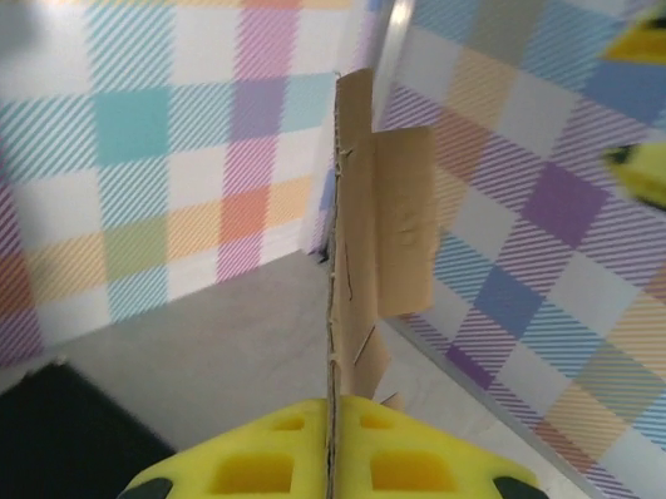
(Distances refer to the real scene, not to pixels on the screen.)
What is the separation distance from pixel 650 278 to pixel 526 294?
0.164 meters

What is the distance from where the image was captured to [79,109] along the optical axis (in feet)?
1.642

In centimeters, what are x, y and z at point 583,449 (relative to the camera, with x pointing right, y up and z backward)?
(36.4, -29.1, -71.9)

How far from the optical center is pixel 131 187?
59.8 cm

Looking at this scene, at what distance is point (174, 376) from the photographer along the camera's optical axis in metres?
0.654

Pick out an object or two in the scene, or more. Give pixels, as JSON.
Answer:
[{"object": "sheet", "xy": [356, 252]}]

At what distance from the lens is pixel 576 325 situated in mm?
676

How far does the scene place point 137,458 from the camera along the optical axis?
19.48 inches

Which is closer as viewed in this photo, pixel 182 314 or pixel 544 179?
pixel 544 179

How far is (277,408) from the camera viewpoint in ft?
2.139

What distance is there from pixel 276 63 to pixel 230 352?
40.5 centimetres

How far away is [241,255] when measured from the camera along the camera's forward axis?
81.8 cm

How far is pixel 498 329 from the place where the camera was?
2.517 feet

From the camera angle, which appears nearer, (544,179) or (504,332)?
(544,179)

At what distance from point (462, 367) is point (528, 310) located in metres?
0.176

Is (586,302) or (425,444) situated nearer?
(425,444)

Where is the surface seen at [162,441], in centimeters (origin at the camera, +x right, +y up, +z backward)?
(-17.9, -20.2, -51.5)

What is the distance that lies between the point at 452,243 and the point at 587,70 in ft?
1.023
